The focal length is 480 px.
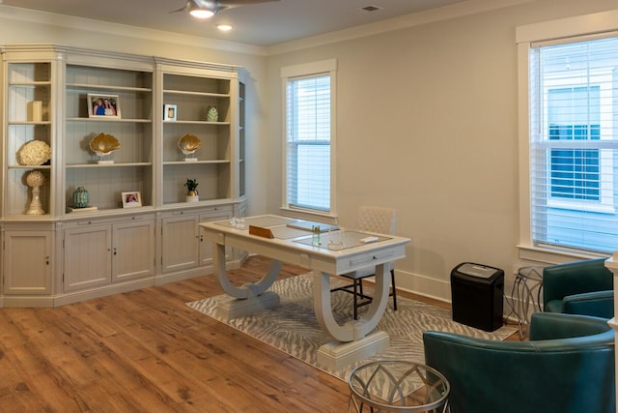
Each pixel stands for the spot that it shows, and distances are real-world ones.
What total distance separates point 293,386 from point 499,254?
2.24m

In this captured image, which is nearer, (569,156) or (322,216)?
(569,156)

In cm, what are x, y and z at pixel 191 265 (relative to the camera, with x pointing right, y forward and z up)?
(-135, 555, -68)

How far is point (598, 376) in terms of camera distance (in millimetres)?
1882

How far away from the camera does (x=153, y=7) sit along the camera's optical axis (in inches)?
175

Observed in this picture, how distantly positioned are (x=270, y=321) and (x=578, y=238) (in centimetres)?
257

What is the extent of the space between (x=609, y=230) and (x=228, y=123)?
403 cm

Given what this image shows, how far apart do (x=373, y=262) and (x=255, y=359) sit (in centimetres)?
108

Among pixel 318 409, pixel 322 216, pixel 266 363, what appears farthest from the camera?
pixel 322 216

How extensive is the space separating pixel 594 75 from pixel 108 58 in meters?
4.31

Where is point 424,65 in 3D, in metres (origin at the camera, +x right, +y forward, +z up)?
(1.12, 4.69, 1.37)

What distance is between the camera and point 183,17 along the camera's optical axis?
484 centimetres

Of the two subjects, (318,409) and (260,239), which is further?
(260,239)

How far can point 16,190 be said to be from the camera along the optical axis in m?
4.64

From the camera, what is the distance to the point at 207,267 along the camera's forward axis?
5703 millimetres

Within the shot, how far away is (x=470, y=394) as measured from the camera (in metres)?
1.97

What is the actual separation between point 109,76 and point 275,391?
3805mm

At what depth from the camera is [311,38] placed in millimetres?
5758

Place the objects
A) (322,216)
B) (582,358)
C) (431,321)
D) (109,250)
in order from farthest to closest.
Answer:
1. (322,216)
2. (109,250)
3. (431,321)
4. (582,358)

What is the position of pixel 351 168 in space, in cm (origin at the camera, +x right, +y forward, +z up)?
(49, 548, 43)

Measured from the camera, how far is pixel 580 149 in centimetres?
374

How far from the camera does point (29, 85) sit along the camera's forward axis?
459 cm
